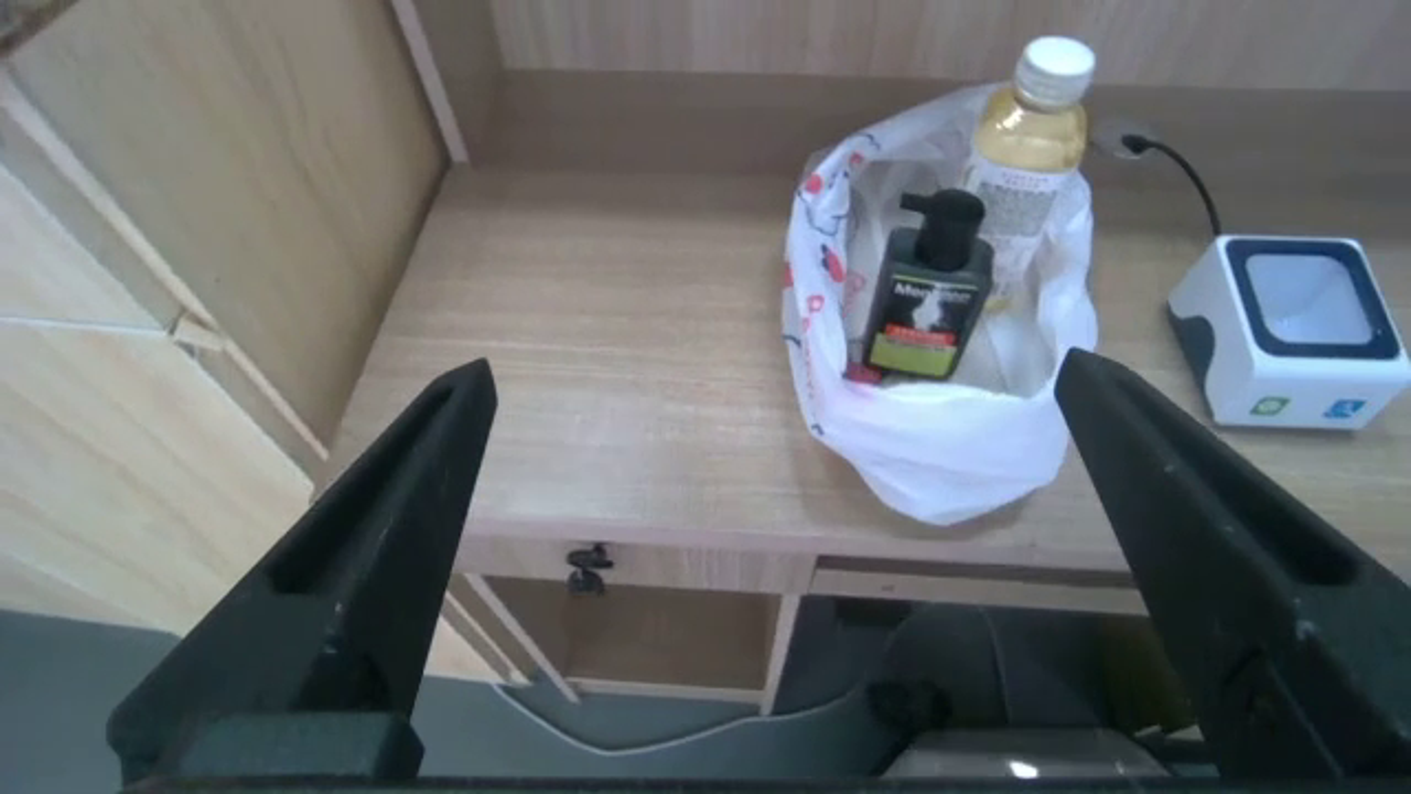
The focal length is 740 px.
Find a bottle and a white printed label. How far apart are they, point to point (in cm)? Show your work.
Bottle: at (933, 276), depth ~ 41.2 cm
White printed label: at (1017, 190), depth ~ 43.3 cm
Offset across the image ~ 7.9 cm
Depth offset = 43.3 - 41.2 = 2.1 cm
Total distance = sqrt(offset across the image**2 + depth offset**2) = sqrt(7.9**2 + 2.1**2) = 8.2 cm
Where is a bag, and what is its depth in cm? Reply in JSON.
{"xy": [953, 444], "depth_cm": 37.9}
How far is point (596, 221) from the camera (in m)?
0.578
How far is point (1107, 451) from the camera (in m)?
0.114
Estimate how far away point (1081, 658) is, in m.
1.059
